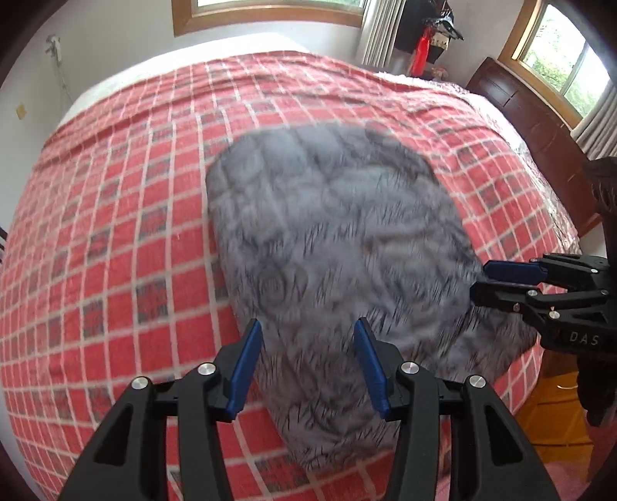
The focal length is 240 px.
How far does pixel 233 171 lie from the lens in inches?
7.93

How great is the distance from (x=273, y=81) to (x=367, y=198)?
44.1 cm

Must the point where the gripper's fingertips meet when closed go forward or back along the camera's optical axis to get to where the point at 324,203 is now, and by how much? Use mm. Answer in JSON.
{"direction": "forward", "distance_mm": 36}

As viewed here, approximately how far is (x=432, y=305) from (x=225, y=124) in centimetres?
39.1

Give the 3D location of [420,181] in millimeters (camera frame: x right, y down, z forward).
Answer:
(99, -71, 183)

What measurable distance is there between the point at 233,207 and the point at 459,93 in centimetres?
226.3

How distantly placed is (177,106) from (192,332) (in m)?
0.444

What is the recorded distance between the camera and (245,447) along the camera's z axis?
0.527 ft

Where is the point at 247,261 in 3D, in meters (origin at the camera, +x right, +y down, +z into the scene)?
(-0.043, 0.000, 0.165)

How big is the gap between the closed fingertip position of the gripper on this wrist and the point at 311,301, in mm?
17

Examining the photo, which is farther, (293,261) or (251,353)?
(293,261)

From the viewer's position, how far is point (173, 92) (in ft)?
1.259

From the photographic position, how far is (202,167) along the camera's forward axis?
286 mm

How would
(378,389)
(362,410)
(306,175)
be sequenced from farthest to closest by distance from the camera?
(306,175), (362,410), (378,389)

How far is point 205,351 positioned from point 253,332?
0.418ft

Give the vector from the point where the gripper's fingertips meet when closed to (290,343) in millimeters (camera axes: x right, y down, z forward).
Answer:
(-10, 16, 9)

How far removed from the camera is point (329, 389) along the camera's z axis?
0.127 meters

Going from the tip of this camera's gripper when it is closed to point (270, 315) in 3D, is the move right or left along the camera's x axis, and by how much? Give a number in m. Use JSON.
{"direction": "left", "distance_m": 0.024}

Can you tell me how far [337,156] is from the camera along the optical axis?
0.186m

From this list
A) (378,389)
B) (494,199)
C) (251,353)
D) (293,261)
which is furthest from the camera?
(494,199)

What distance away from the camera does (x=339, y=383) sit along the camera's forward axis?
12.7 cm

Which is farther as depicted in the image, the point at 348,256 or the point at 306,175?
the point at 306,175

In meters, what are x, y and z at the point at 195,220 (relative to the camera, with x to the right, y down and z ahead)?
(-0.131, -0.048, 0.251)

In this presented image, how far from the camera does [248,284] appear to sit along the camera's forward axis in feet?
0.525

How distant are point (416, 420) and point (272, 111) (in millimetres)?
446

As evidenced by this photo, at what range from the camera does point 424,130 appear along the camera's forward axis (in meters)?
0.417

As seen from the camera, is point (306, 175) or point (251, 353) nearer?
point (251, 353)
